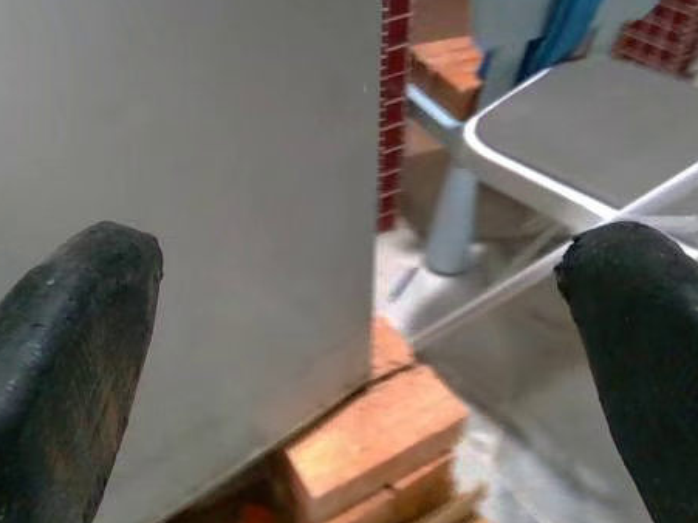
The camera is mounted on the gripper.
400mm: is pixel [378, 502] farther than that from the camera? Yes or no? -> Yes
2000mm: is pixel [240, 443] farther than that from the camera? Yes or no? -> No
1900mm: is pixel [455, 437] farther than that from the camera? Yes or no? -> No
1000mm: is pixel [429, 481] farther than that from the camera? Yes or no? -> No
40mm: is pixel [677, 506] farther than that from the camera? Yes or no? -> Yes
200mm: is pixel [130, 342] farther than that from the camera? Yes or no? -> No
